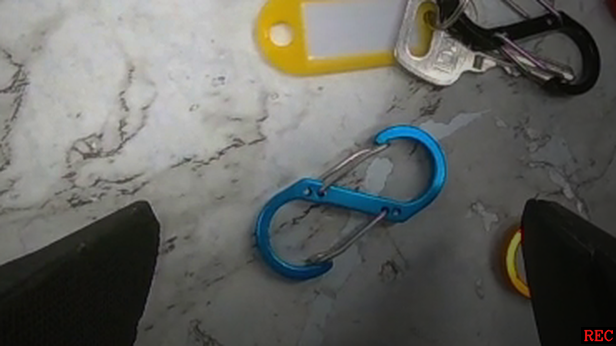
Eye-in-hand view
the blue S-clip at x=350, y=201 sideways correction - 2 mm right.
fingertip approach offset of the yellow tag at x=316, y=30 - 44 mm.
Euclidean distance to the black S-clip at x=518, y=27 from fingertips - 69 mm.
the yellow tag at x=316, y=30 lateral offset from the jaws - 6 mm left.
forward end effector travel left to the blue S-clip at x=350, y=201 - 9 mm.
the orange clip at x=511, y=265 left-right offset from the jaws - 45 mm right.
